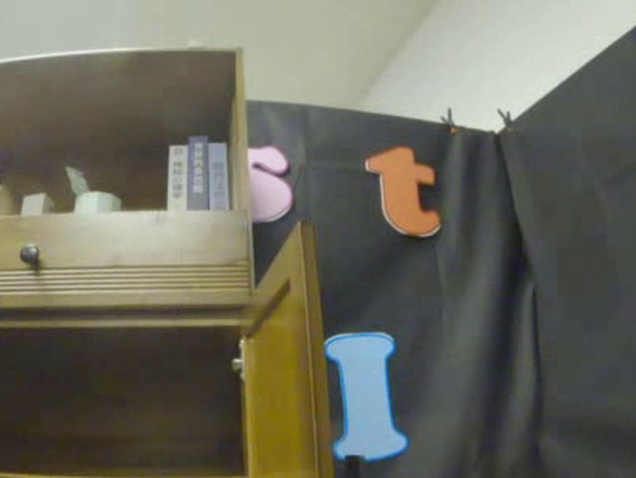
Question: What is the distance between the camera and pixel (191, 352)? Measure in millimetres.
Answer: 811 mm.

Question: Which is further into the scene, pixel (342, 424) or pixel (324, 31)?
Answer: Pixel (324, 31).

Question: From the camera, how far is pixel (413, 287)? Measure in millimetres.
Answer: 1133 mm.

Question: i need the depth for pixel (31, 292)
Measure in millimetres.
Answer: 491 mm.

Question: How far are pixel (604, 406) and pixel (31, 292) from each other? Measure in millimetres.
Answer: 1052 mm.

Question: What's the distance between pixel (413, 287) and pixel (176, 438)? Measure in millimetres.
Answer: 656 mm.

